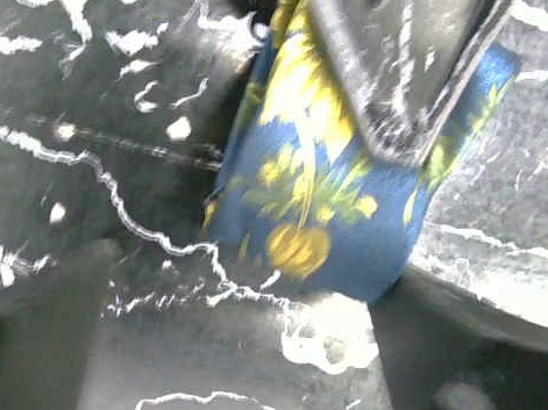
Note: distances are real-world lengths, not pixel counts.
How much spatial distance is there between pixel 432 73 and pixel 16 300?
97 millimetres

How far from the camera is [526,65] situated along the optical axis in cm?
15.9

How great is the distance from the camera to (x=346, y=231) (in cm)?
10.7

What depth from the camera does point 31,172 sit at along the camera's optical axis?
140mm

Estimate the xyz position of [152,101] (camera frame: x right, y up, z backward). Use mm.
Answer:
(-38, 33, -141)

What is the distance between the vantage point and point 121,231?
14.9 centimetres

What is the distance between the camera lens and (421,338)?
107 millimetres

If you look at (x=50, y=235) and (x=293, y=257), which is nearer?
(x=293, y=257)

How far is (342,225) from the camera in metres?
0.11

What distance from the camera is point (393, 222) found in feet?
0.35

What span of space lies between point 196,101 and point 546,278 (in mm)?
147

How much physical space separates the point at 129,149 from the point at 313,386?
0.11m

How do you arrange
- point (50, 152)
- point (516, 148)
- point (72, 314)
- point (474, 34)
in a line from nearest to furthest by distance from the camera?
point (474, 34), point (72, 314), point (50, 152), point (516, 148)

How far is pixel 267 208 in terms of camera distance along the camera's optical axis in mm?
106

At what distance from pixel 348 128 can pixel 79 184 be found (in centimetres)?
9.0

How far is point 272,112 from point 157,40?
0.06 metres

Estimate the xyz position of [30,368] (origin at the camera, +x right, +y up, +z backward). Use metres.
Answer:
(-0.052, -0.035, -0.094)

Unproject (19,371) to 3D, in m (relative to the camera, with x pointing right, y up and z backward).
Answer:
(-0.052, -0.034, -0.088)

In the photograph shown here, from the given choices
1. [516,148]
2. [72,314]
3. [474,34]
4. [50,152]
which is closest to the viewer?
[474,34]

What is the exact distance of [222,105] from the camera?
145mm

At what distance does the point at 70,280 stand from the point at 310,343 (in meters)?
0.09

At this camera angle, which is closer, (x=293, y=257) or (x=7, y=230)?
(x=293, y=257)
